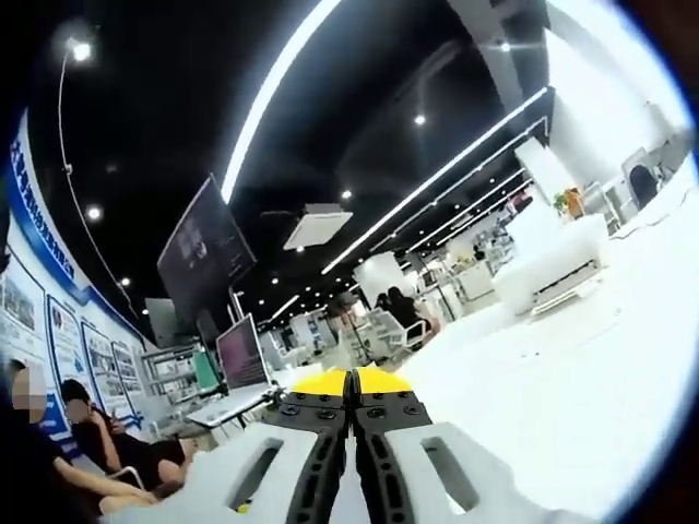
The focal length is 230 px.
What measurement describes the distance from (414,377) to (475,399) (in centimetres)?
30.8

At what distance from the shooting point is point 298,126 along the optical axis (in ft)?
6.87

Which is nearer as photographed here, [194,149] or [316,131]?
[194,149]

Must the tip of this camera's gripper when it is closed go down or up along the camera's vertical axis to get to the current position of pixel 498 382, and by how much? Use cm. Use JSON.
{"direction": "down", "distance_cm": 16.4}

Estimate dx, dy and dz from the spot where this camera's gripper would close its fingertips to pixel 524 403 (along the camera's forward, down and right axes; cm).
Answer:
(9.1, 14.7, 24.5)

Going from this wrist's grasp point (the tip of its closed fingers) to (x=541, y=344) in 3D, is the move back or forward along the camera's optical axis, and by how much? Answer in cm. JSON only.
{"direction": "forward", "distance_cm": 20.7}

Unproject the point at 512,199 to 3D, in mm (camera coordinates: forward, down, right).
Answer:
(4554, -1672, 4078)

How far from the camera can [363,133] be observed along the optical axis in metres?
2.55

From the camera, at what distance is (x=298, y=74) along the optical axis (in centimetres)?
151.5

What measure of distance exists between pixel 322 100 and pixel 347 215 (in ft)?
6.27

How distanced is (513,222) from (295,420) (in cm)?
101.3

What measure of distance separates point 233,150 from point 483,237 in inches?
203.63

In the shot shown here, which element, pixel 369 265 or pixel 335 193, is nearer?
pixel 335 193

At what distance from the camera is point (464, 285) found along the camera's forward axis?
5.05 metres

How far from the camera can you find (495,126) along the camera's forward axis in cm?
273.5

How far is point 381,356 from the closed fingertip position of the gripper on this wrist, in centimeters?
440.4

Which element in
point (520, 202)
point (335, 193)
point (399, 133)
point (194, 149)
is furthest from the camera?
point (520, 202)

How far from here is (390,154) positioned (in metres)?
3.10

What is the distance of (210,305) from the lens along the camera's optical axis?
75.2 centimetres

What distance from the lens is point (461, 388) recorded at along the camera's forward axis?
395 millimetres

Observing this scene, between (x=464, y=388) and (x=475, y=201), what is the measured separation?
18.188ft

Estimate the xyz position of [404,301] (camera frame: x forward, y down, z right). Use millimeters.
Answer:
(3087, 497, 749)

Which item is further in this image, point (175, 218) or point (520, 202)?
point (520, 202)

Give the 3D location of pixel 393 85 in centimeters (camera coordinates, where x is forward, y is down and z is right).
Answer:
(196.8, -202.3, 48.8)

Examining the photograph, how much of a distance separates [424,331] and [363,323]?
77.36 inches

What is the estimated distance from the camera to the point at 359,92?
1.94 metres

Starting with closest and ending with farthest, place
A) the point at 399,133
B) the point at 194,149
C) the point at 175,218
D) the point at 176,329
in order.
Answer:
the point at 176,329
the point at 194,149
the point at 175,218
the point at 399,133
